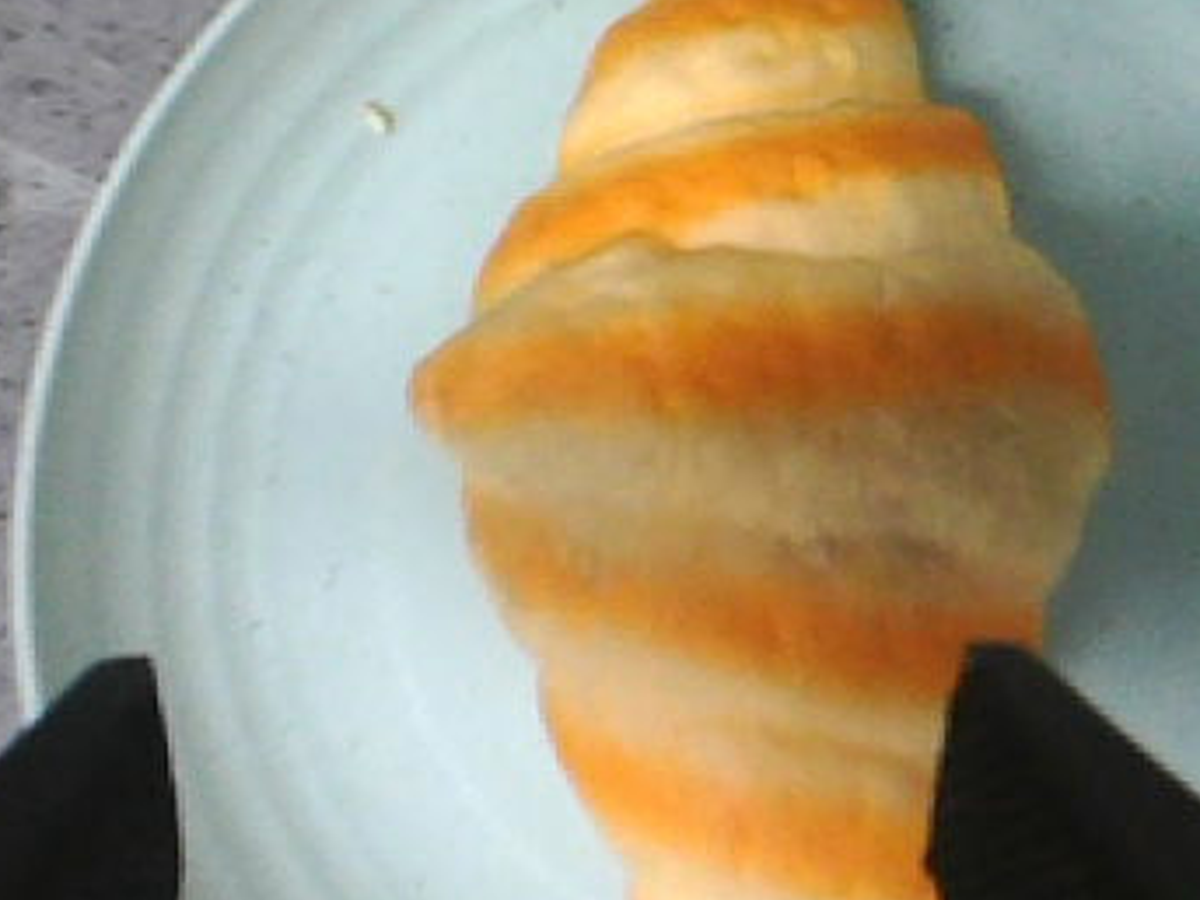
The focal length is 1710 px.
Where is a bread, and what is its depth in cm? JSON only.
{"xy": [764, 400], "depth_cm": 18.7}
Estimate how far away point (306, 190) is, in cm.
23.9
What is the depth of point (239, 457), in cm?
23.9
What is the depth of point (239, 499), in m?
0.239
